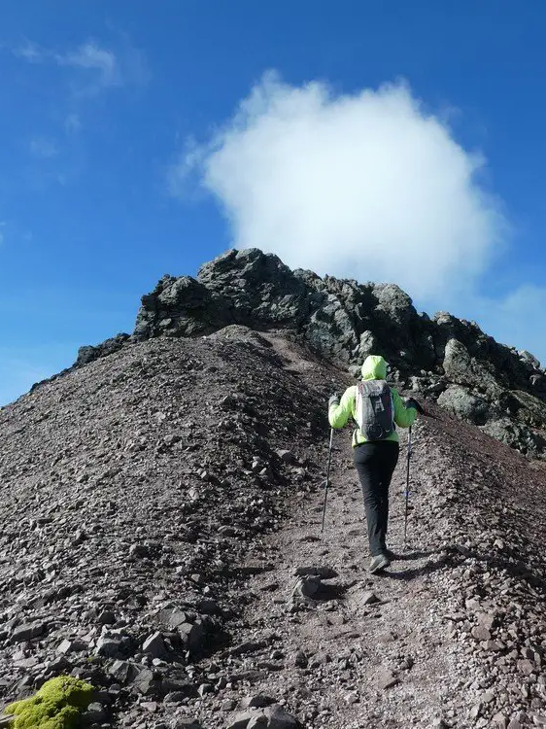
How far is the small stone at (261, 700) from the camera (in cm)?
696.9
